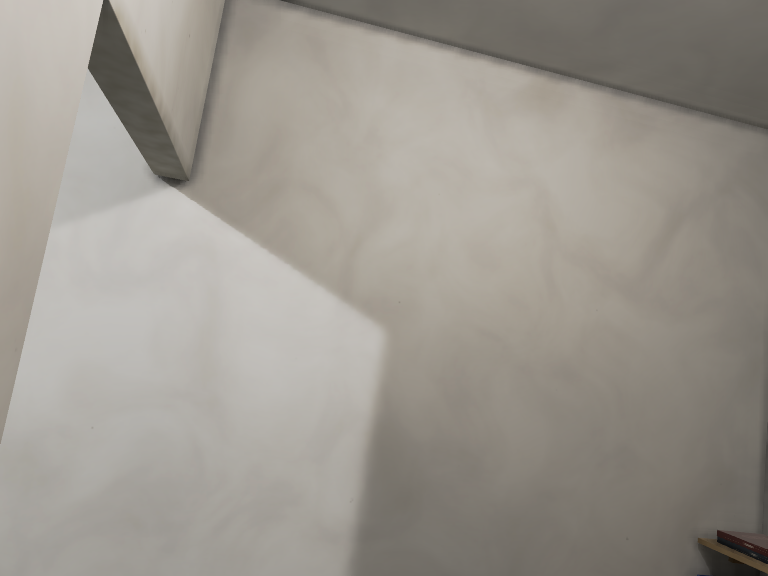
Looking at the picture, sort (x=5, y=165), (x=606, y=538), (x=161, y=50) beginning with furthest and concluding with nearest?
(x=606, y=538), (x=161, y=50), (x=5, y=165)

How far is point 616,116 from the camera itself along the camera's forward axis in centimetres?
219.9

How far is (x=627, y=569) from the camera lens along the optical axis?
6.598ft

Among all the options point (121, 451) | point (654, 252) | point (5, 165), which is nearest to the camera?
point (5, 165)

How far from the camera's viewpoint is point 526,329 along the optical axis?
2026mm

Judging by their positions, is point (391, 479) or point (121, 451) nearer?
point (121, 451)

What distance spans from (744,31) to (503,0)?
0.77 meters

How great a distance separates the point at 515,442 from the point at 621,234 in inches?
34.96

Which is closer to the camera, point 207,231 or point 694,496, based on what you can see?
point 207,231

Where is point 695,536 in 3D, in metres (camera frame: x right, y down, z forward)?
(1.154, 0.921, 2.081)

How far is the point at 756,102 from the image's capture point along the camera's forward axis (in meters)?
2.16

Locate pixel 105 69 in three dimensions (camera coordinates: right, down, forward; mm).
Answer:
(-553, -434, 1115)

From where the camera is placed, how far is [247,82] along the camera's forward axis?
1.91 meters

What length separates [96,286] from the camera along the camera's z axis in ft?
5.71

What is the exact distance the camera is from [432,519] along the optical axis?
74.13 inches

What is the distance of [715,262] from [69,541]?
2460 mm

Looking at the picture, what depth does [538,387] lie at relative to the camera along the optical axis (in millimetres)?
2012

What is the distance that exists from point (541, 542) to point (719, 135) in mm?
1750

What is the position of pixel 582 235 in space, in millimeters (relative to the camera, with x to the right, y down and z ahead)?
(747, -197, 2113)

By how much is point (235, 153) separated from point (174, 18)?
60.6 centimetres

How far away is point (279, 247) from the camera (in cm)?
187.0

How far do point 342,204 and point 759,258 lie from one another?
1.70 m
